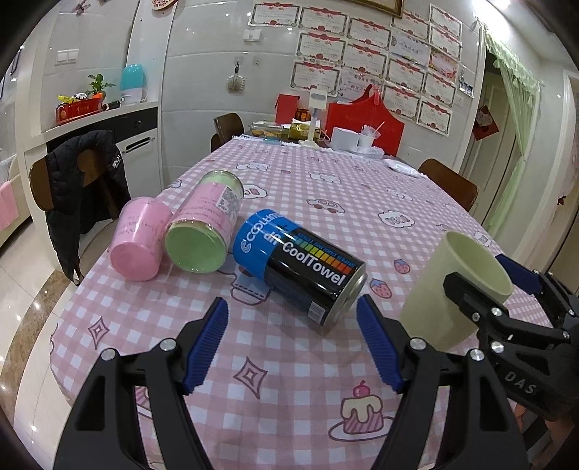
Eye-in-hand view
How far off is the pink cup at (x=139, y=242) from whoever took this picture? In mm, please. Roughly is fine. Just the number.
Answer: 167
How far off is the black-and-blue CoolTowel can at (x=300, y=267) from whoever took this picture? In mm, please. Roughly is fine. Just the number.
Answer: 171
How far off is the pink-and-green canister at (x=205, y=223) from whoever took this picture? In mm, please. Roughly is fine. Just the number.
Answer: 185
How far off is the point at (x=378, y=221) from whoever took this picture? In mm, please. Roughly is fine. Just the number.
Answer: 382
